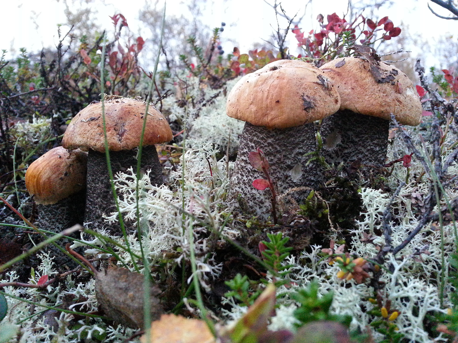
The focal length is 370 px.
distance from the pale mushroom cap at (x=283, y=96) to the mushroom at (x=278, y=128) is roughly 0.038 m
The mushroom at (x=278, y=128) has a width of 0.073 m.
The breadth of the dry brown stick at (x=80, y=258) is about 0.003 m.
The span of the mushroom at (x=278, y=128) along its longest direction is 0.130 m.
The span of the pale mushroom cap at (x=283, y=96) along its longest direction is 0.086 m.
